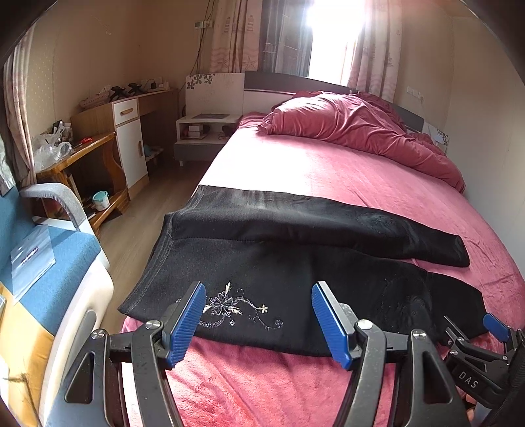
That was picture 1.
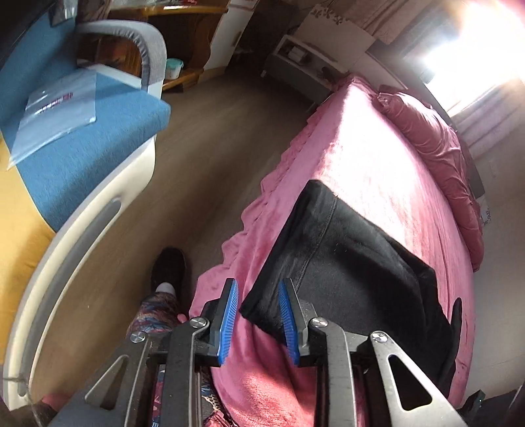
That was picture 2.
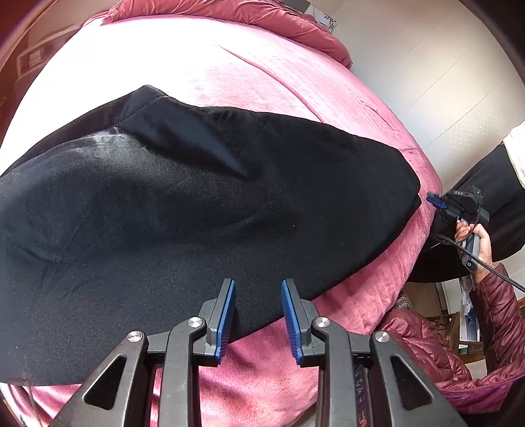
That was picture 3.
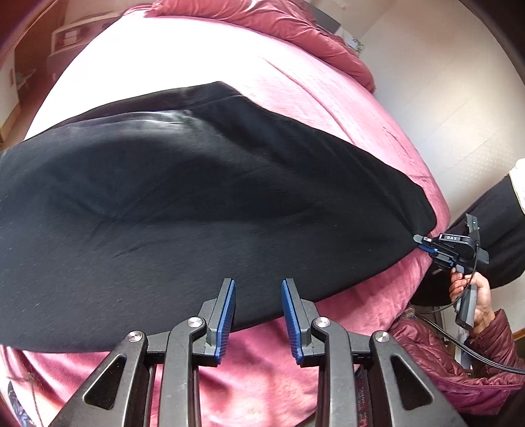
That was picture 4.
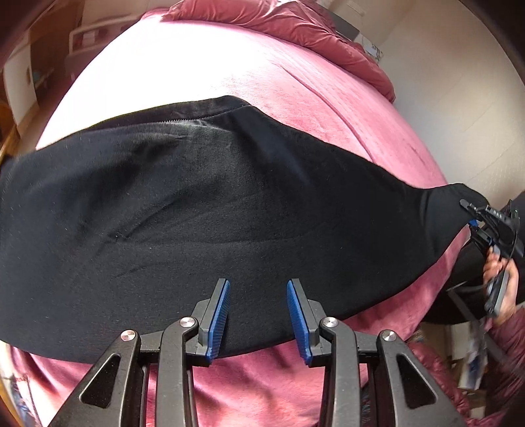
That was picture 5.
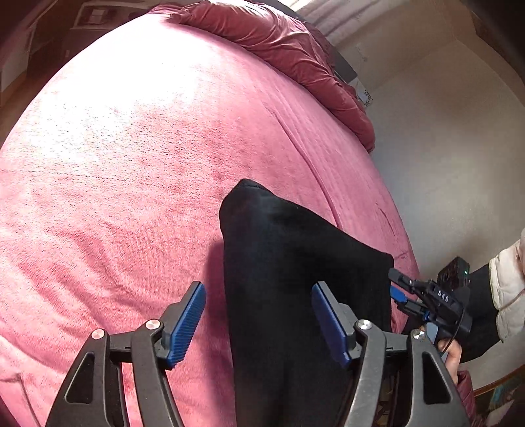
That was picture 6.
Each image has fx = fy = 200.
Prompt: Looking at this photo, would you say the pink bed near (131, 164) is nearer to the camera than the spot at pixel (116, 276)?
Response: No.

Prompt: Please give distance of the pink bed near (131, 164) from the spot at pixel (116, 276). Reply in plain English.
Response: Somewhere around 11.9 cm.

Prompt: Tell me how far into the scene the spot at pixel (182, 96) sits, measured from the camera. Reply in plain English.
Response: The depth is 27.1 cm.

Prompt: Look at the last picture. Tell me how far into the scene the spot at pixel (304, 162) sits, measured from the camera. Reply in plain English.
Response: Roughly 43.3 cm from the viewpoint.

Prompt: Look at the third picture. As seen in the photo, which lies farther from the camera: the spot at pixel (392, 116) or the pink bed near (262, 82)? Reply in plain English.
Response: It's the spot at pixel (392, 116).

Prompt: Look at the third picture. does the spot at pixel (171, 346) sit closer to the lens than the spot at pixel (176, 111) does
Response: Yes.

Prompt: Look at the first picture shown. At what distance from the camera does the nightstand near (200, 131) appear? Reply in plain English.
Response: 151.6 cm or so.

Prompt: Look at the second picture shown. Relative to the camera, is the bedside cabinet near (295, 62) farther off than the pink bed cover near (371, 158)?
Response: Yes.

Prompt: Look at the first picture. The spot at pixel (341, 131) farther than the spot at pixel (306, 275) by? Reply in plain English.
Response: The spot at pixel (341, 131) sits 65.3 cm further back.

